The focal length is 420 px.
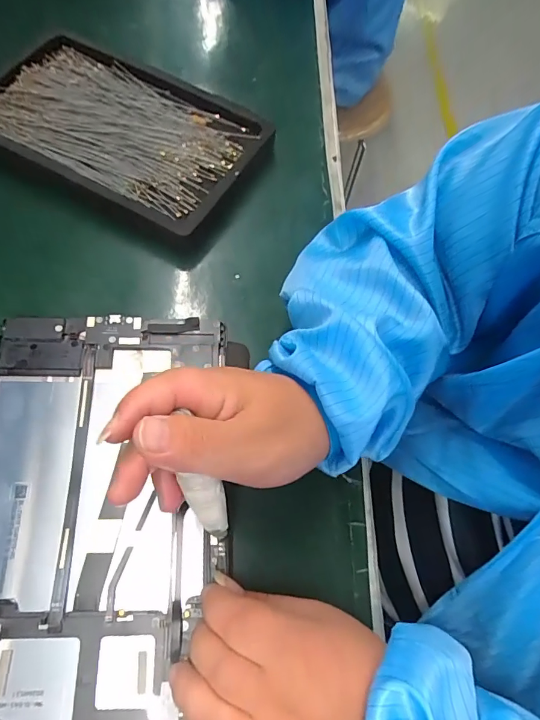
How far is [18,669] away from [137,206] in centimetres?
31.3

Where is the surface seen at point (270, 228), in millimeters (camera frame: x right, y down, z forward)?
(-1, -108, 374)

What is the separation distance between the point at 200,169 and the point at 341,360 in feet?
0.792

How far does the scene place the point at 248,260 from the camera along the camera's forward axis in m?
0.357

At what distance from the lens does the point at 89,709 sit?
18.6 centimetres

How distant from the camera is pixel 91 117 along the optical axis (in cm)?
38.3

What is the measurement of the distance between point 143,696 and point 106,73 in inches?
19.40

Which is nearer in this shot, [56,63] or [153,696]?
[153,696]

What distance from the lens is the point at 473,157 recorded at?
261 mm

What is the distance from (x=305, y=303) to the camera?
0.826 ft

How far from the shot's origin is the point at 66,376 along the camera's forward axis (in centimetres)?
26.6

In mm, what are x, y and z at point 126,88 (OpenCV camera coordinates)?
(-133, -245, 413)

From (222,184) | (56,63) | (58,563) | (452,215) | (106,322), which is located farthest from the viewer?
(56,63)

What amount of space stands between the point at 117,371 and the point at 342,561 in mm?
190

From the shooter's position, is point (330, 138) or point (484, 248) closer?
point (484, 248)

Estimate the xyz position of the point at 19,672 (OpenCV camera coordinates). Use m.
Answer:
(-0.126, 0.158, 0.189)

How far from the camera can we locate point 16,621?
198mm

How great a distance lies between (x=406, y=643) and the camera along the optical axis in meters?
0.173

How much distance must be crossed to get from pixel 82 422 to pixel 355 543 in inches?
7.45

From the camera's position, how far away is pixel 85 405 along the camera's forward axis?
25.9 centimetres

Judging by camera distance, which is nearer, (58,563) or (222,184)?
(58,563)

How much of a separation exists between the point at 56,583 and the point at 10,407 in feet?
0.360

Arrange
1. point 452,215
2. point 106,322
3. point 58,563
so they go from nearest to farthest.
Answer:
1. point 58,563
2. point 452,215
3. point 106,322
